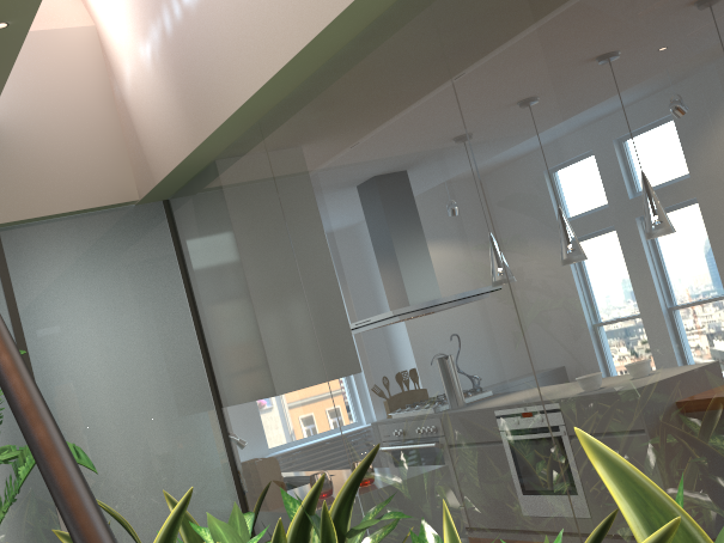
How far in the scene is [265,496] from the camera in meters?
4.37

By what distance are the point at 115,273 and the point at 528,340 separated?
8.26ft

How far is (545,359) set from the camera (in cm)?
263

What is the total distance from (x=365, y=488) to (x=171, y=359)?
1424mm

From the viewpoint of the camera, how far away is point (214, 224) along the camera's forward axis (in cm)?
438

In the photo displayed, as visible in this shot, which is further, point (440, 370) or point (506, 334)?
point (440, 370)

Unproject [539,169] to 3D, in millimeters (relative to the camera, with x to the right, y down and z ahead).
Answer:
(418, -242, 2505)

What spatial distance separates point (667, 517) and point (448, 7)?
1498 mm

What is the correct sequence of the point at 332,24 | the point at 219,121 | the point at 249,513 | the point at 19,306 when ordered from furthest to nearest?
the point at 19,306
the point at 249,513
the point at 219,121
the point at 332,24

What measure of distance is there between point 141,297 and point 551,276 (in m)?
2.60

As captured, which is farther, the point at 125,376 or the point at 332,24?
the point at 125,376

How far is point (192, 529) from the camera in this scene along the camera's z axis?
4190 mm

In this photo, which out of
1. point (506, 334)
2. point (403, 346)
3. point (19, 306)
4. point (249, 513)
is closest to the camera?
point (506, 334)

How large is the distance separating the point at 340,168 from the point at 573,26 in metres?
1.19

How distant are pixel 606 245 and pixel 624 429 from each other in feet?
1.41

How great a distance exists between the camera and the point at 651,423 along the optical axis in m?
2.35

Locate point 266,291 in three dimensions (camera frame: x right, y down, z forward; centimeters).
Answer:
(-37, 8, 406)

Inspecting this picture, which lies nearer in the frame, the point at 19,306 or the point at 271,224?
the point at 271,224

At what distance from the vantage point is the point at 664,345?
2260 millimetres

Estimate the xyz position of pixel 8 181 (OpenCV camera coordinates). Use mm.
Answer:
(-1487, -381, 4466)

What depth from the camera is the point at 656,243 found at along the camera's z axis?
2.22 m

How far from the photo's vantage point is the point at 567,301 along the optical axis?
2.51m

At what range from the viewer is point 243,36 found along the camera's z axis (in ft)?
11.3
